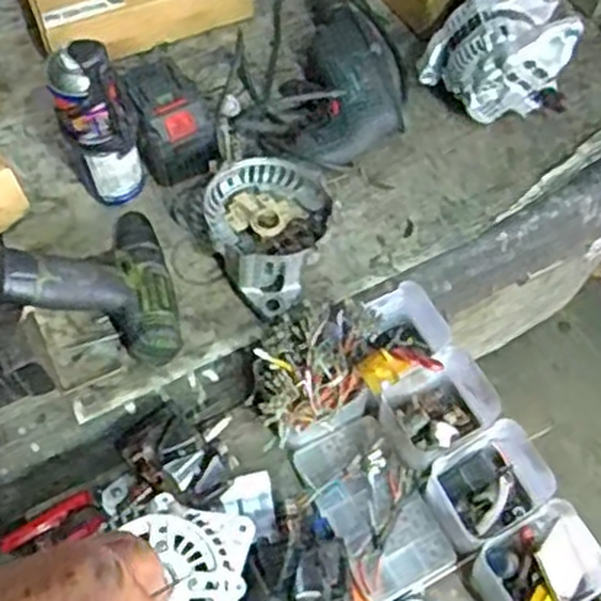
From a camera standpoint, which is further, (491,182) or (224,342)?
(491,182)

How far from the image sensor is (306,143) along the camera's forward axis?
940mm

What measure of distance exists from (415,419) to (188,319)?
27.0 centimetres

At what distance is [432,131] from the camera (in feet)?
3.308

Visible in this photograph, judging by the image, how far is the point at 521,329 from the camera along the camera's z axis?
1463 mm

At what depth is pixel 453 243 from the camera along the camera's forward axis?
36.82 inches

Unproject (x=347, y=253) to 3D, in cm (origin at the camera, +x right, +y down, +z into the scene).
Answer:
(5.3, -5.3, 92.0)

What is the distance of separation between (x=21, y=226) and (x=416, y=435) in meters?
0.511

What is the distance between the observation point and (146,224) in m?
0.890

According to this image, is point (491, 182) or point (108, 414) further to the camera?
point (491, 182)

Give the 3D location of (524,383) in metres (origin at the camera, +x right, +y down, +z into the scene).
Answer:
(0.412, 0.152, 1.480)

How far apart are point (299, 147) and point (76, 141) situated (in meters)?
0.246

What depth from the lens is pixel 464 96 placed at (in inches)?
38.17

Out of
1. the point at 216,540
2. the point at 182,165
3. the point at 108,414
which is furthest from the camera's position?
the point at 182,165

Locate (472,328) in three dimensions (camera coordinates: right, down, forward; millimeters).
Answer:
(273, 44, 1280)

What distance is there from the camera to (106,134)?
833mm

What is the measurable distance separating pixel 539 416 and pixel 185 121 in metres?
0.889

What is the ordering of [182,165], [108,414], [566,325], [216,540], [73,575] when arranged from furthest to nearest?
[566,325] > [182,165] > [108,414] > [216,540] > [73,575]

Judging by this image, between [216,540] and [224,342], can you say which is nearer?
[216,540]

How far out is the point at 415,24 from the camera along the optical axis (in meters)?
1.075

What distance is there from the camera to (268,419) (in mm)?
784

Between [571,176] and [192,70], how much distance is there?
500mm

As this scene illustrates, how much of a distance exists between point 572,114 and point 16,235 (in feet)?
2.284
